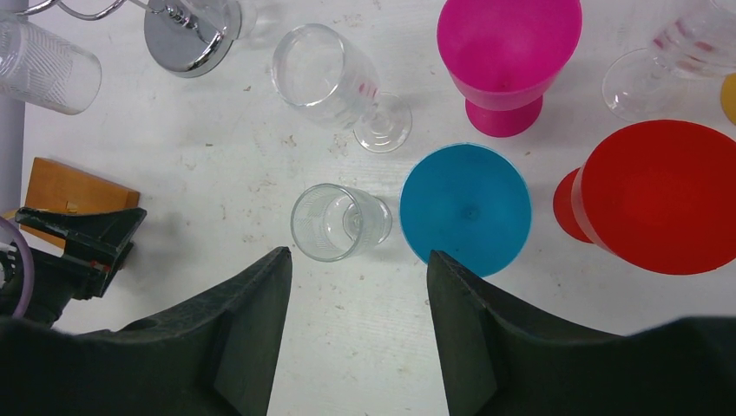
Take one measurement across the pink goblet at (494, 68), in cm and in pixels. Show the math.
Actual span ≈ 6.8 cm
Endpoints: (447, 68), (561, 68)
Apparent span = 561 - 447 = 114 px
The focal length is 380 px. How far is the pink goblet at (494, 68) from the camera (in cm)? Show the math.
Depth = focal length × actual span / apparent span = 380 × 6.8 / 114 = 22.7 cm
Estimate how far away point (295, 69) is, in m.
0.261
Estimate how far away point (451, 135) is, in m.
0.401
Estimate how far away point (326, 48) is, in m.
0.252
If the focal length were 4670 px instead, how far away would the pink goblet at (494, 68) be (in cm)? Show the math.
Depth = focal length × actual span / apparent span = 4670 × 6.8 / 114 = 278.6 cm
